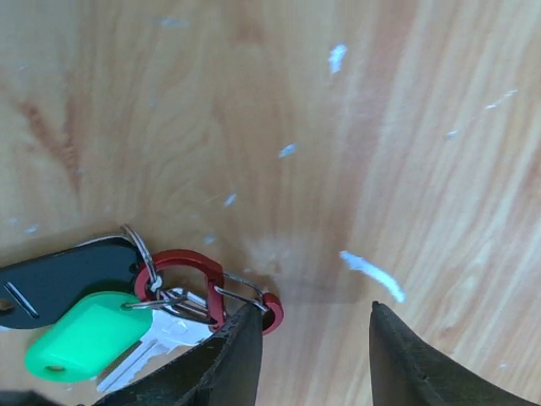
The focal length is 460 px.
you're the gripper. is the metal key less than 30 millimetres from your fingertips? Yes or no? No.
